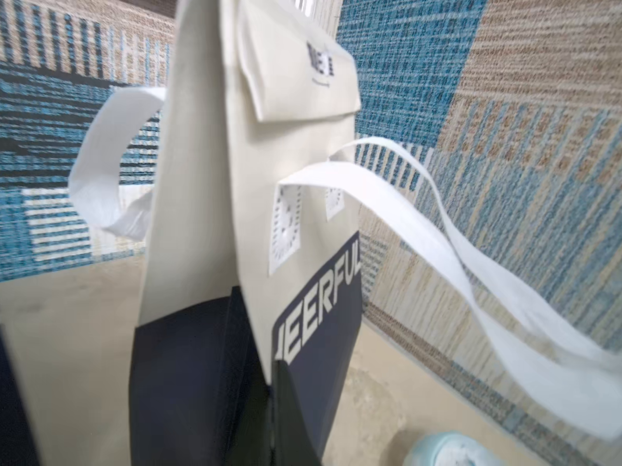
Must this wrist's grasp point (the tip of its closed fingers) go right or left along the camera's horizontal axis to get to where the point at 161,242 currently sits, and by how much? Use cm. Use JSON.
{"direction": "left", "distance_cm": 2.5}

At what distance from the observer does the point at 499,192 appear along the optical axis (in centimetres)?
35.0

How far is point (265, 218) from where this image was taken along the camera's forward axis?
0.074 metres

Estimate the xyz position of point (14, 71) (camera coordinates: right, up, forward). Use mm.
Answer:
(-344, 176, 253)

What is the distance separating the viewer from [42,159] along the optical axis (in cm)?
29.9

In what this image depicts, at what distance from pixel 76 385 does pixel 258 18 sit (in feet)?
1.030

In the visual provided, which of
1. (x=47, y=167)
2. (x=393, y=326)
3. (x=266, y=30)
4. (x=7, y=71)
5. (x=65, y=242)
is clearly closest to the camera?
(x=266, y=30)

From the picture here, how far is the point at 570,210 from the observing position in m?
0.313

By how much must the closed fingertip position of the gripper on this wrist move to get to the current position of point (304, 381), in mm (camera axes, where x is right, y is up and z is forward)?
(10, -5, 5)

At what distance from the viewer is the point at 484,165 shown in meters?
0.355

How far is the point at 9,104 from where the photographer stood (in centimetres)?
25.9

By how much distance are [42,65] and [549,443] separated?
2.410 ft

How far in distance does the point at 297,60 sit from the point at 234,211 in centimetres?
4.6

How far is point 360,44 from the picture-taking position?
0.432 meters

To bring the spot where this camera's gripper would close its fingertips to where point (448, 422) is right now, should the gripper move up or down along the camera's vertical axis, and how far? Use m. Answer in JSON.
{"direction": "down", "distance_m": 0.144}

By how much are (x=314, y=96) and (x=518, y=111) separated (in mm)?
342

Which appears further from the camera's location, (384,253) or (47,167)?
(384,253)

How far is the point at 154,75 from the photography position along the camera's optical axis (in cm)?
35.4

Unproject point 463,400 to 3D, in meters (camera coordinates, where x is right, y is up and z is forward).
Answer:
(0.177, -0.188, 0.345)

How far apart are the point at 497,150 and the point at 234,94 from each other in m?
0.377

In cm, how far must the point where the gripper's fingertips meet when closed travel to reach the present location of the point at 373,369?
29.0

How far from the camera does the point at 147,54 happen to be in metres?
0.338

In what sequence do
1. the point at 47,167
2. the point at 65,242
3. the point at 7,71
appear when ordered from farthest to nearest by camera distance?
the point at 65,242, the point at 47,167, the point at 7,71

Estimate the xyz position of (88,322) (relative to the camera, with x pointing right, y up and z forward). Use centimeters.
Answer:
(-26.0, -9.8, 27.4)

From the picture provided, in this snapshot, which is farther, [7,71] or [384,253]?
[384,253]

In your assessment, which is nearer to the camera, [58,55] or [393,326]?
[58,55]

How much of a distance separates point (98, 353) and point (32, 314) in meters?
0.103
